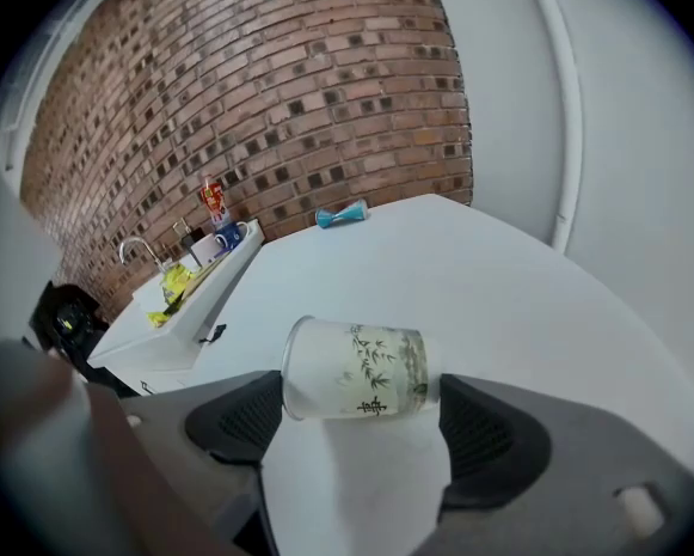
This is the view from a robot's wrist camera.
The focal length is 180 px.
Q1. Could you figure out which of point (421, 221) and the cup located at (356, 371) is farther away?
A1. point (421, 221)

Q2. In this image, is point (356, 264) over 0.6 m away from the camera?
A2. No.

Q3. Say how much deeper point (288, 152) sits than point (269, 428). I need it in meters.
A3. 0.446

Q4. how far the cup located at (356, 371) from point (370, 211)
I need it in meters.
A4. 0.526

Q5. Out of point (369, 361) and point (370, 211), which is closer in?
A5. point (369, 361)

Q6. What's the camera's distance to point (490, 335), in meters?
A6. 0.139

